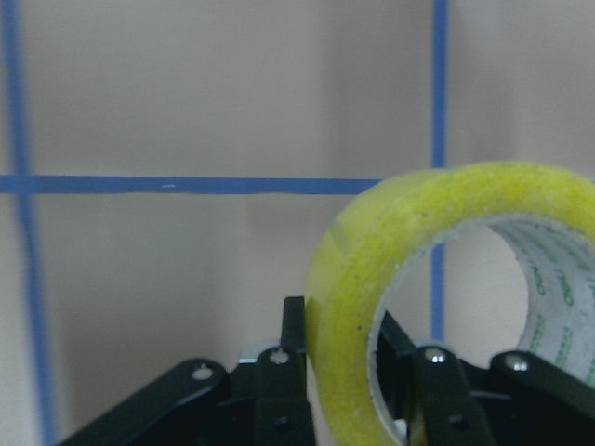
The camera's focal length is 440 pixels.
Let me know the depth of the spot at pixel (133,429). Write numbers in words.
Nine centimetres.
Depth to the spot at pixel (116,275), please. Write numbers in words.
Twenty-two centimetres.
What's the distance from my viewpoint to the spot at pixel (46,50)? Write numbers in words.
Twenty-one centimetres.
